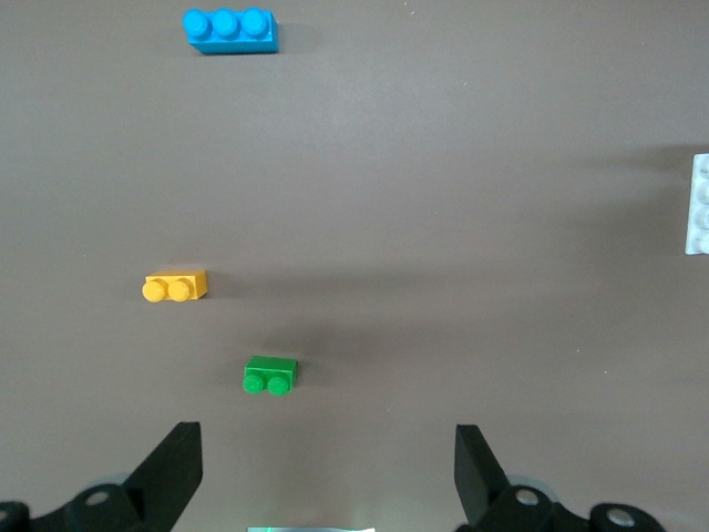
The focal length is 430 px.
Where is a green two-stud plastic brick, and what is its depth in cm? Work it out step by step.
Location: (269, 374)
Endpoints: (243, 373), (295, 378)
Apparent size = √((295 - 243)² + (378 - 373)²) = 52 px
Actual size ≈ 6.7 cm
Distance from the camera = focal length × actual size / apparent size = 430 × 6.7 / 52 = 55.4 cm
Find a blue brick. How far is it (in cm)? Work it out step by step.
Location: (223, 30)
Endpoints: (185, 31), (277, 31)
Apparent size = 277 - 185 = 92 px
Actual size ≈ 9.8 cm
Distance from the camera = focal length × actual size / apparent size = 430 × 9.8 / 92 = 45.8 cm
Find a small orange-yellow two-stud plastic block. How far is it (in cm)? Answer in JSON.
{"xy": [185, 285], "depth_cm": 52.2}
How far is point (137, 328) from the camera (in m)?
0.58
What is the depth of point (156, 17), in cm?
49.9
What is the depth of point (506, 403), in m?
0.61
